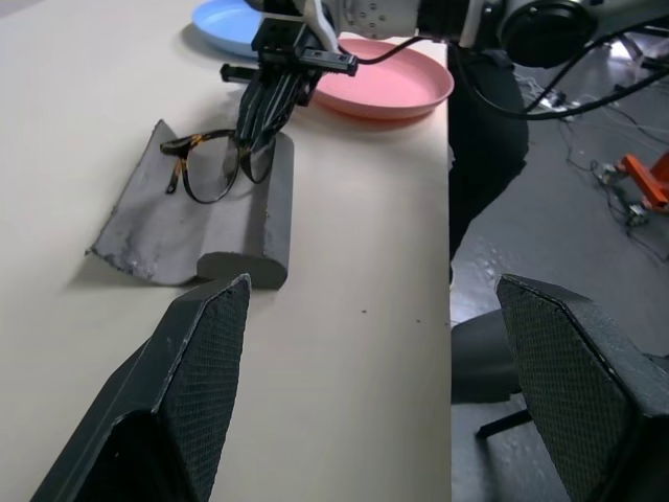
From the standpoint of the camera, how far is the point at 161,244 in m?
0.288

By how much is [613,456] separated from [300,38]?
1.083 feet

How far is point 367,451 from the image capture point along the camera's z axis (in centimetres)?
21.1

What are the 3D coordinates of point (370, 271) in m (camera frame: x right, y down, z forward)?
(0.027, 0.014, 0.299)

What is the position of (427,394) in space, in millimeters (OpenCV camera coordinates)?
(54, 82, 237)

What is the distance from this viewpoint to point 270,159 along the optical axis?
328mm

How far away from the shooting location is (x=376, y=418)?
0.223m

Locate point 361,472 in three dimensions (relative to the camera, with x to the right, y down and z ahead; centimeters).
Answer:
(1.4, 10.9, 20.3)

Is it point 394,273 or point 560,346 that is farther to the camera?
point 394,273

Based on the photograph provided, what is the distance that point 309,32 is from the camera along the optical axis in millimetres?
327

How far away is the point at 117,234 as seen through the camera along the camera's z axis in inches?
10.65

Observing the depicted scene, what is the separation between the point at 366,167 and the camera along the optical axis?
15.20 inches

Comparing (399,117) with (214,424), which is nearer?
(214,424)

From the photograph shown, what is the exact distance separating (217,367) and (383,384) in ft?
0.575

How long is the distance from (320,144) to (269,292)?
0.610 feet

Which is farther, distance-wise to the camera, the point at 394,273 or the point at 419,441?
the point at 394,273

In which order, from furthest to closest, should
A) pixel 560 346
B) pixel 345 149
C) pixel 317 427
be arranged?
pixel 345 149
pixel 317 427
pixel 560 346

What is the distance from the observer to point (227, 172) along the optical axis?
13.73 inches

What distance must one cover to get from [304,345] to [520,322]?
0.573 feet

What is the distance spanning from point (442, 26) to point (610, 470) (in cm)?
37.9

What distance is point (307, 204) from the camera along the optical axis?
0.340 metres

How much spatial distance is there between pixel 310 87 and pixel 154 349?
1.069 feet

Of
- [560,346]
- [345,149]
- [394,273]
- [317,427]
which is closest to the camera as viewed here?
[560,346]
